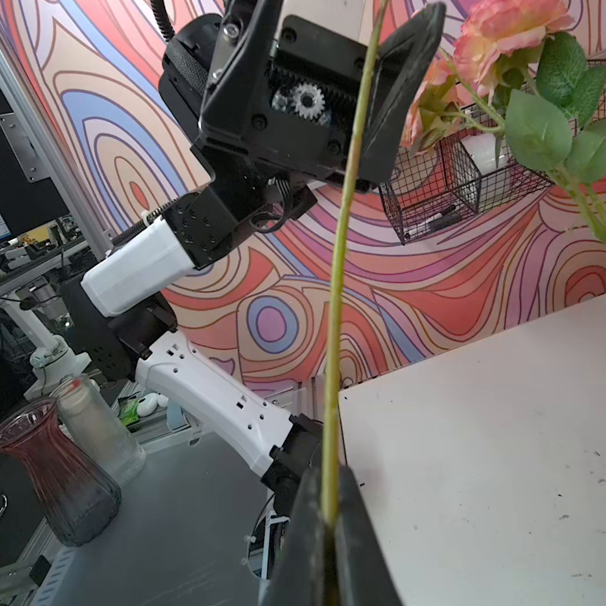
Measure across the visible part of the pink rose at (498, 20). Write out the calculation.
Real span ≈ 4.6 cm
Endpoints: (481, 0), (523, 48)
Span in the image = sqrt((523 - 481)^2 + (48 - 0)^2) = 64 px
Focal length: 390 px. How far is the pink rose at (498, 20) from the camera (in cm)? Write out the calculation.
Distance = focal length * real span / span in the image = 390 * 4.6 / 64 = 28.0 cm
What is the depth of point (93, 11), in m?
0.593
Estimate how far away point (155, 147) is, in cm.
66.1
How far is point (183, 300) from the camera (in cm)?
75.8
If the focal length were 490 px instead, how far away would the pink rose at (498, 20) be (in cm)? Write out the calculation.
Distance = focal length * real span / span in the image = 490 * 4.6 / 64 = 35.2 cm
